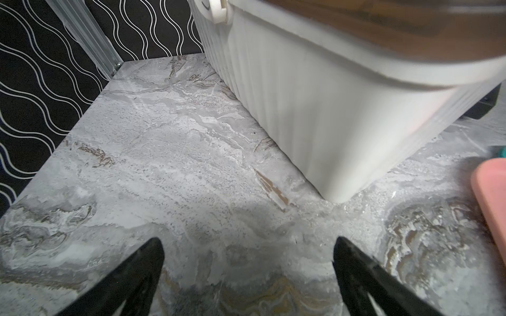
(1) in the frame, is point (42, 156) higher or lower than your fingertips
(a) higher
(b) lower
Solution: (a)
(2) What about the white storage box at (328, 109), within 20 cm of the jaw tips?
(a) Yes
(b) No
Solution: (a)
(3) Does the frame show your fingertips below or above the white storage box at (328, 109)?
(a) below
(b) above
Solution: (a)
